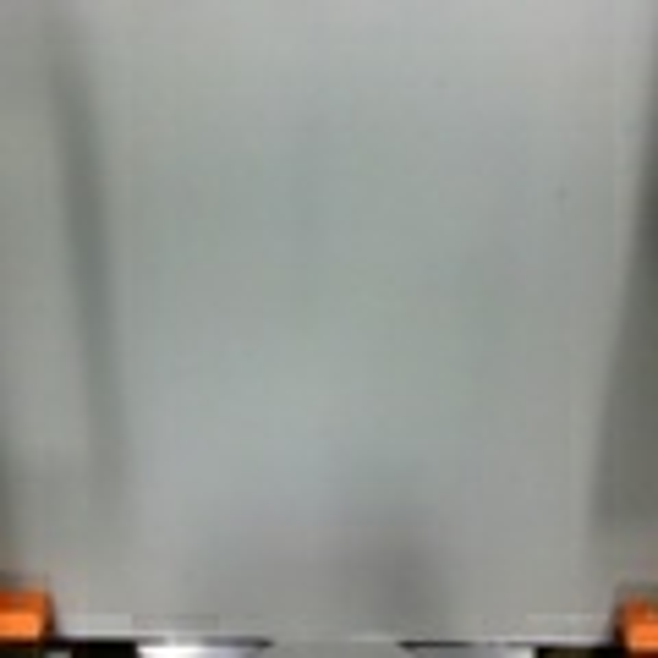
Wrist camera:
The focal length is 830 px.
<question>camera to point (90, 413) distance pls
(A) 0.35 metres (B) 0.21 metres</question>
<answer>A</answer>
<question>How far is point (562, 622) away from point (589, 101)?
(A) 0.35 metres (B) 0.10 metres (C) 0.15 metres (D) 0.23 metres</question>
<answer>D</answer>
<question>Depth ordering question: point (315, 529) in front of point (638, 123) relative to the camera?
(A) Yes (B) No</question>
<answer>B</answer>
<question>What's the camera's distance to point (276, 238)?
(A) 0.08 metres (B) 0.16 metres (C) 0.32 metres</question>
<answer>C</answer>
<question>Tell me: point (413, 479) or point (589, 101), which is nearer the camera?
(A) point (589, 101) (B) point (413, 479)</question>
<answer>A</answer>
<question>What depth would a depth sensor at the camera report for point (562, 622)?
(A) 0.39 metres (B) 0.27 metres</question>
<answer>A</answer>
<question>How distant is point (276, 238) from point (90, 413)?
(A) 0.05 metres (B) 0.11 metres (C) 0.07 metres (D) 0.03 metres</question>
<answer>B</answer>
